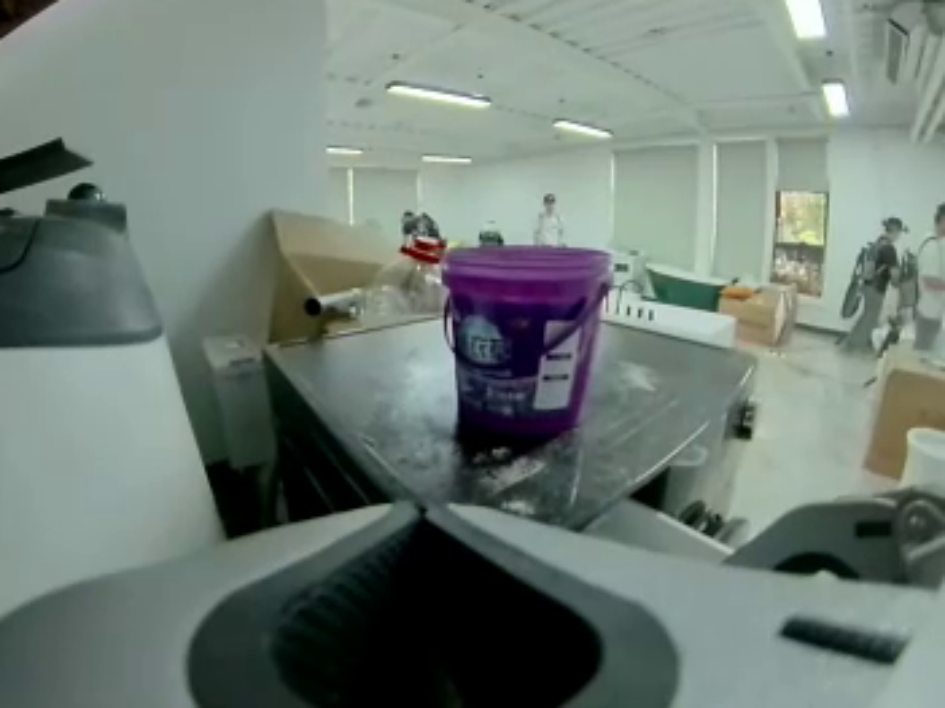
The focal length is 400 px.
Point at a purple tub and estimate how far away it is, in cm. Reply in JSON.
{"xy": [526, 305], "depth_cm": 32.2}
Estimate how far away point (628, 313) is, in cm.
300.2
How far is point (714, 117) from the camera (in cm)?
419.3
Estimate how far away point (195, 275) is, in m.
1.335
